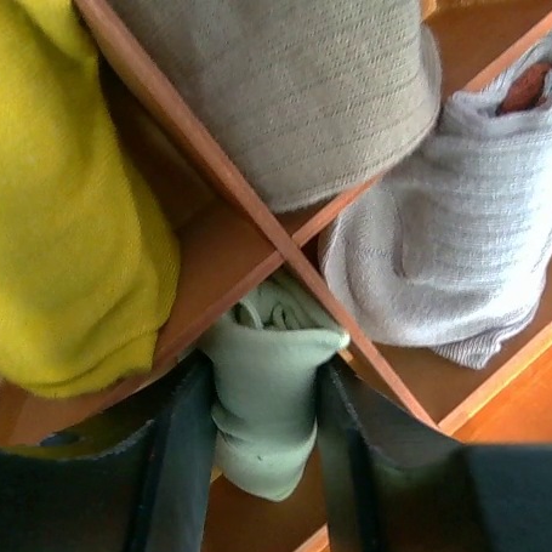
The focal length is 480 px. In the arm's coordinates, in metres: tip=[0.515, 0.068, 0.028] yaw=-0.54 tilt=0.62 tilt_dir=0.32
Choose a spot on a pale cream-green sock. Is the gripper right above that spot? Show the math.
Pale cream-green sock: pixel (263, 419)
Going straight down, the gripper lands at: (267, 350)
Error right in the picture: about -0.013 m
Error up in the picture: about -0.002 m
Picture right, in the arm's axes = (cos(yaw), sin(yaw)) = (cos(-0.54), sin(-0.54)) = (0.858, -0.514)
Picture up, in the arm's axes = (-sin(yaw), cos(yaw)) = (0.514, 0.858)
Move = error right * picture right + error up * picture up = -0.013 * (0.858, -0.514) + (-0.002) * (0.514, 0.858) = (-0.012, 0.005) m
Goal = tip + move = (0.515, 0.068) + (-0.012, 0.005) = (0.503, 0.073) m
Distance to move = sqrt((-0.012)^2 + 0.005^2) = 0.013 m
Lined up (within 0.02 m)? 0.013 < 0.02, so yes
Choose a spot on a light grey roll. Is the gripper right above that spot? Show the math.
Light grey roll: pixel (482, 243)
Going straight down, the gripper lands at: (267, 350)
Error right in the picture: about 0.037 m
Error up in the picture: about 0.043 m
Picture right, in the arm's axes = (cos(yaw), sin(yaw)) = (cos(-0.54), sin(-0.54)) = (0.858, -0.514)
Picture up, in the arm's axes = (-sin(yaw), cos(yaw)) = (0.514, 0.858)
Move = error right * picture right + error up * picture up = 0.037 * (0.858, -0.514) + 0.043 * (0.514, 0.858) = (0.054, 0.018) m
Goal = tip + move = (0.515, 0.068) + (0.054, 0.018) = (0.569, 0.086) m
Distance to move = sqrt(0.054^2 + 0.018^2) = 0.057 m
Lined up (within 0.02 m)? 0.057 >= 0.02, so no
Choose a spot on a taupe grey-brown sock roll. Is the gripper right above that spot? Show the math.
Taupe grey-brown sock roll: pixel (294, 92)
Going straight down, the gripper lands at: (267, 350)
Error right in the picture: about -0.010 m (measured in the arm's xy plane; from this camera angle, the point appears right of the landing spot)
Error up in the picture: about 0.075 m
Picture right, in the arm's axes = (cos(yaw), sin(yaw)) = (cos(-0.54), sin(-0.54)) = (0.858, -0.514)
Picture up, in the arm's axes = (-sin(yaw), cos(yaw)) = (0.514, 0.858)
Move = error right * picture right + error up * picture up = -0.010 * (0.858, -0.514) + 0.075 * (0.514, 0.858) = (0.030, 0.069) m
Goal = tip + move = (0.515, 0.068) + (0.030, 0.069) = (0.545, 0.137) m
Distance to move = sqrt(0.030^2 + 0.069^2) = 0.075 m
Lined up (within 0.02 m)? 0.075 >= 0.02, so no
